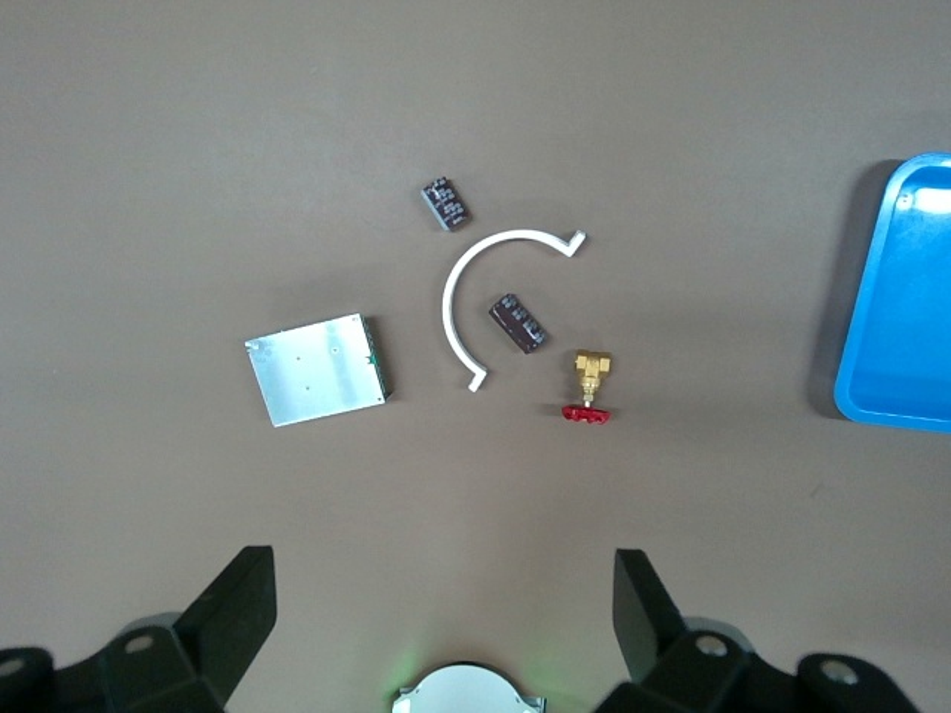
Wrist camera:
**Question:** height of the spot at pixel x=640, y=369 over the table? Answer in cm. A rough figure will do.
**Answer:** It's 0 centimetres up.

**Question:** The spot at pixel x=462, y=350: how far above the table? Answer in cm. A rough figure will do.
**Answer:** It's 2 centimetres up.

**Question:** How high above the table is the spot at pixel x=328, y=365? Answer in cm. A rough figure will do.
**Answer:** Its height is 3 centimetres.

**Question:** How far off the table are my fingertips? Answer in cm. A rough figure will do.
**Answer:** I'd estimate 47 centimetres.

